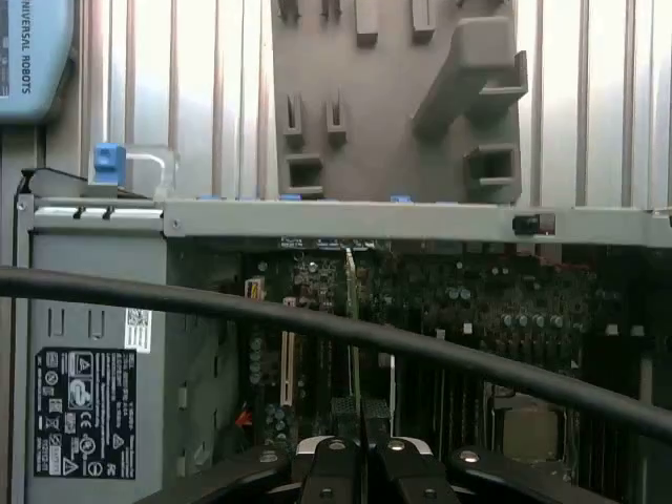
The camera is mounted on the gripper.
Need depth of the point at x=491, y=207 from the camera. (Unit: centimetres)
approximately 19.1 cm
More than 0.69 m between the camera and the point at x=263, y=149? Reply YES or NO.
NO
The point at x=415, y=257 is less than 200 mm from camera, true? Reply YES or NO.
NO
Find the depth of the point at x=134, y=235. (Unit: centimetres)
approximately 19.6 cm
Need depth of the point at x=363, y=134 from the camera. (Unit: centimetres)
approximately 35.4 cm
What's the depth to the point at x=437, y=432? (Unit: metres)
approximately 0.340 m
